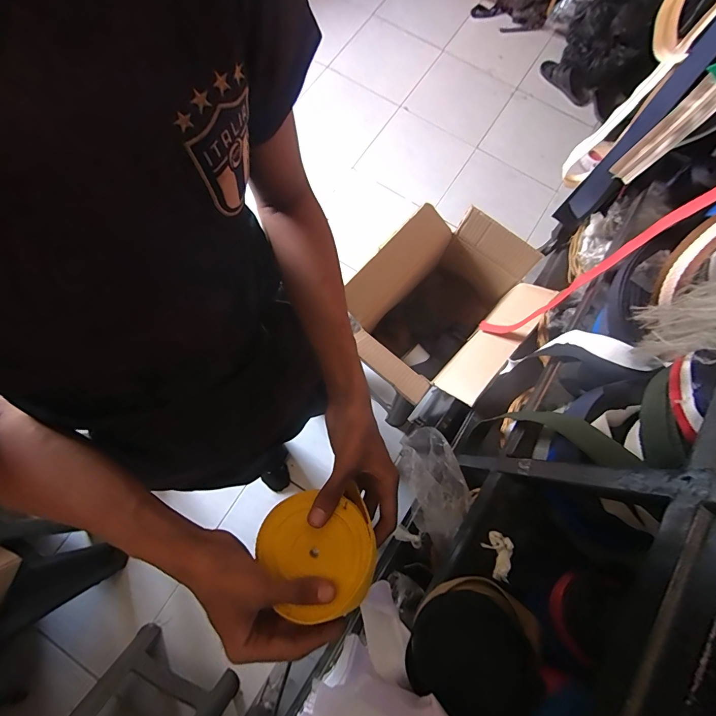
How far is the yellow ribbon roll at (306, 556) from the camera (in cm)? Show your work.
Edges: (312, 489), (312, 625)
Actual span ≈ 12.0 cm
Span in the image = 625 - 489 = 136 px
Focal length ≈ 370 px
Distance = focal length × actual span / span in the image = 370 × 12.0 / 136 = 32.6 cm
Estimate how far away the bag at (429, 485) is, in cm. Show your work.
Edges: (415, 428), (453, 537)
Actual span ≈ 16.1 cm
Span in the image = √((453 - 415)² + (537 - 428)²) = 115 px
Distance = focal length × actual span / span in the image = 370 × 16.1 / 115 = 51.8 cm
